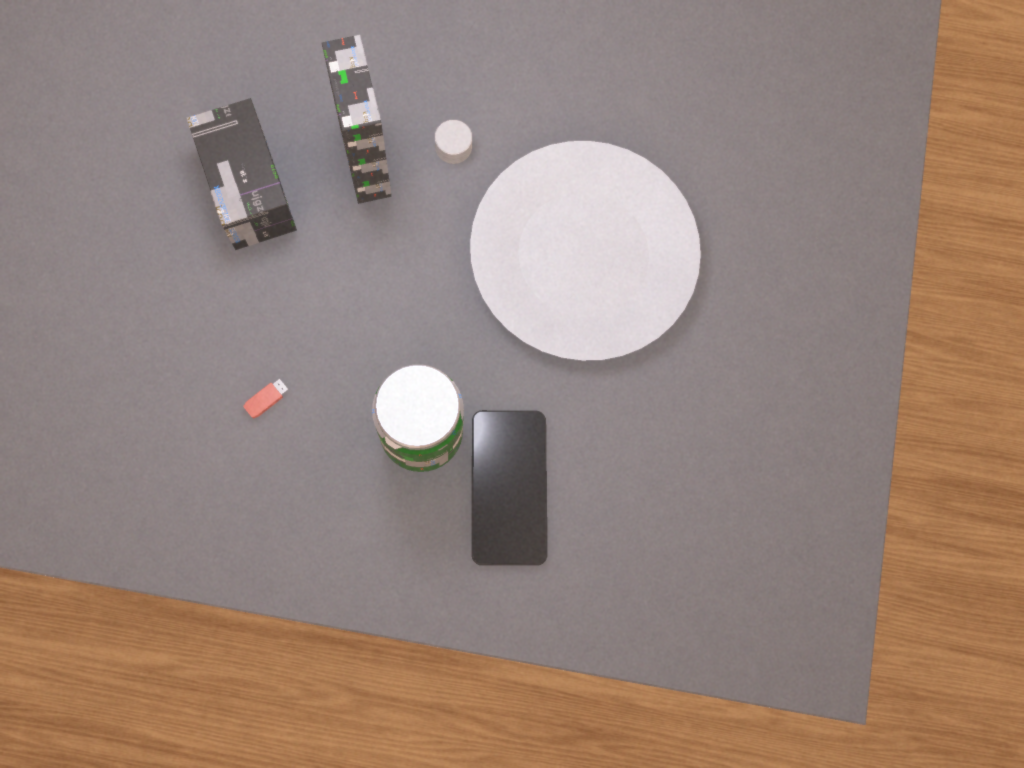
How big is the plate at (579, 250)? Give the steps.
True size ~ 24.3 cm
Edges: (471, 250), (699, 250)
Apparent size = 699 - 471 = 228 px
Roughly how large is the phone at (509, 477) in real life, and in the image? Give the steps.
True size ~ 15.9 cm
Edges: (509, 410), (509, 565)
Apparent size = 565 - 410 = 155 px
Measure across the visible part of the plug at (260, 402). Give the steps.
True size ~ 4.6 cm
Edges: (248, 412), (283, 384)
Apparent size = sqrt((283 - 248)**2 + (412 - 384)**2) = 45 px
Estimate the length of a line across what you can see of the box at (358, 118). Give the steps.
True size ~ 3.7 cm
Edges: (339, 123), (378, 114)
Apparent size = sqrt((378 - 339)**2 + (123 - 114)**2) = 40 px
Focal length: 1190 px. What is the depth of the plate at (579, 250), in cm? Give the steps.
Depth = focal length * true size / apparent size = 1190 * 24.3 / 228 = 126.8 cm
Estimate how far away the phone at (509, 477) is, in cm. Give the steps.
Depth = focal length * true size / apparent size = 1190 * 15.9 / 155 = 122.1 cm
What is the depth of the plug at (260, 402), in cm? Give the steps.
Depth = focal length * true size / apparent size = 1190 * 4.6 / 45 = 121.6 cm
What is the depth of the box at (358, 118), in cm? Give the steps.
Depth = focal length * true size / apparent size = 1190 * 3.7 / 40 = 110.1 cm
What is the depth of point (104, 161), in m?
1.28
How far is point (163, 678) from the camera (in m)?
1.79
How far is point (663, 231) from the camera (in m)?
1.28
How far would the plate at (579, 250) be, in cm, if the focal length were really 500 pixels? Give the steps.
Depth = focal length * true size / apparent size = 500 * 24.3 / 228 = 53.3 cm
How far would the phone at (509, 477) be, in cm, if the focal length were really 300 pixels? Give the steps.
Depth = focal length * true size / apparent size = 300 * 15.9 / 155 = 30.8 cm
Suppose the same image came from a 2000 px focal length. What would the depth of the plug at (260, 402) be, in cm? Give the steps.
Depth = focal length * true size / apparent size = 2000 * 4.6 / 45 = 204.4 cm
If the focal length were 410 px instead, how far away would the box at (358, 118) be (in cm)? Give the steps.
Depth = focal length * true size / apparent size = 410 * 3.7 / 40 = 37.9 cm
